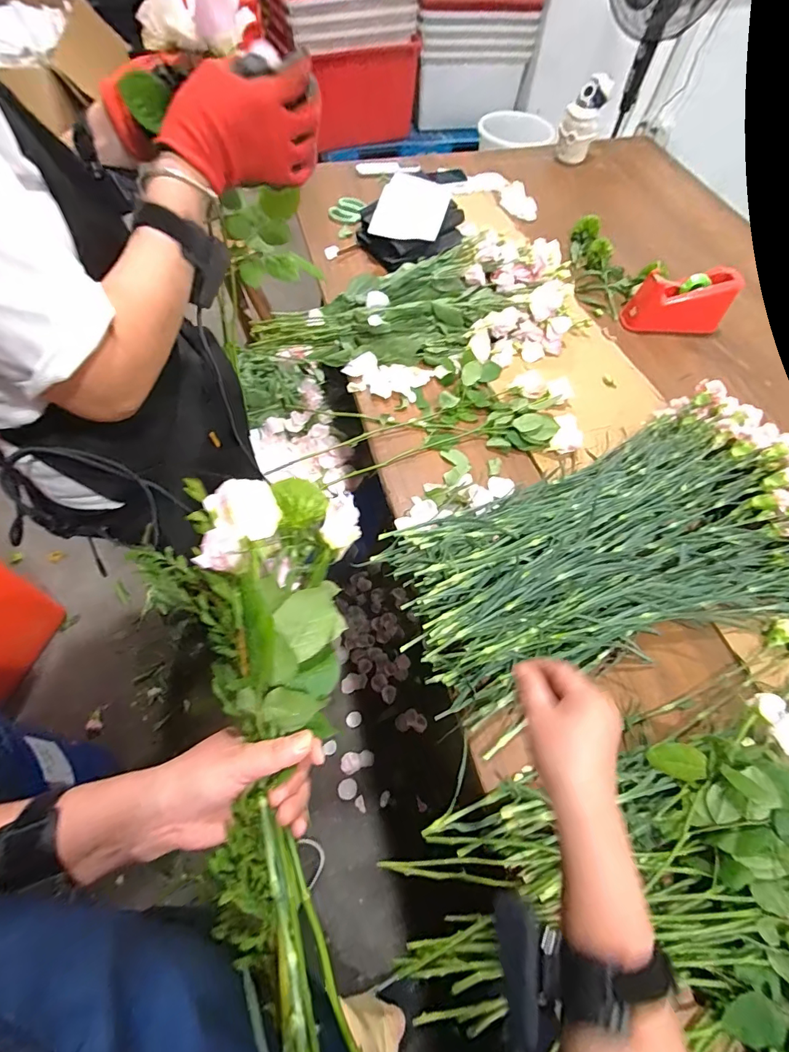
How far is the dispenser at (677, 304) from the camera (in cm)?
95.6
